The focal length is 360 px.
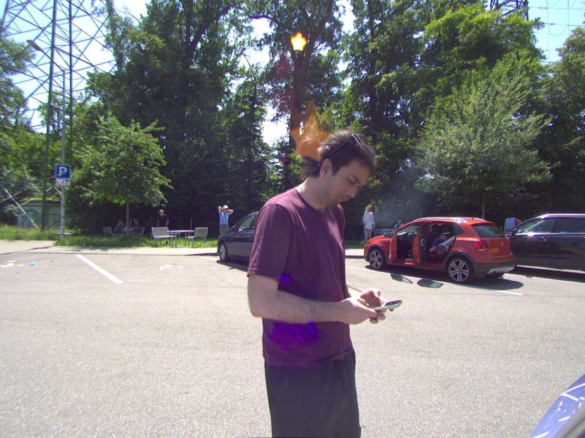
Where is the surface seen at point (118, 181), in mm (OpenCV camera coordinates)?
(-8387, -1745, 17172)

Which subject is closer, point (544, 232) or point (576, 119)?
point (544, 232)

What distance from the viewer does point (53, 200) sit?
37.1 m

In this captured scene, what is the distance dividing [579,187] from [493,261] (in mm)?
16707

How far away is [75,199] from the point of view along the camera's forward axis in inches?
1151

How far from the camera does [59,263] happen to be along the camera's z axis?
10.7 metres

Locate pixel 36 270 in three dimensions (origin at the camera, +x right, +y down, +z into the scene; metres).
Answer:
(-6.77, 1.31, 9.42)

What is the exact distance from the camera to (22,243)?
16981mm

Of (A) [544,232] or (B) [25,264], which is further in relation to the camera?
(B) [25,264]

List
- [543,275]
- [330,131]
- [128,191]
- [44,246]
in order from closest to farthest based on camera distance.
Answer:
[330,131] → [543,275] → [44,246] → [128,191]

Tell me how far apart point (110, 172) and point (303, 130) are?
17559 millimetres

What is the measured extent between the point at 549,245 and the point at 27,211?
44.1 metres

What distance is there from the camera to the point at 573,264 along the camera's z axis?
9.13 metres

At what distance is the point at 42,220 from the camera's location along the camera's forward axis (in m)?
31.3

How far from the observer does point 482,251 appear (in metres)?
8.15

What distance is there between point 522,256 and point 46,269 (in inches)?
501

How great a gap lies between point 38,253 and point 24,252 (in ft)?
3.05

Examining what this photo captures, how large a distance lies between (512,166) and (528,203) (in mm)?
5484

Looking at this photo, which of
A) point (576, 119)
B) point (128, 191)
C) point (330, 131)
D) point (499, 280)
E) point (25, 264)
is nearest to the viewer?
point (330, 131)

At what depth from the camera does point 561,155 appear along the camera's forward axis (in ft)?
65.5

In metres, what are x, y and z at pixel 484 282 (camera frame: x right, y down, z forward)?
(4.33, 1.38, 8.35)

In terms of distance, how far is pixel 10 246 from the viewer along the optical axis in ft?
51.0

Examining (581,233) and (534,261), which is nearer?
(581,233)
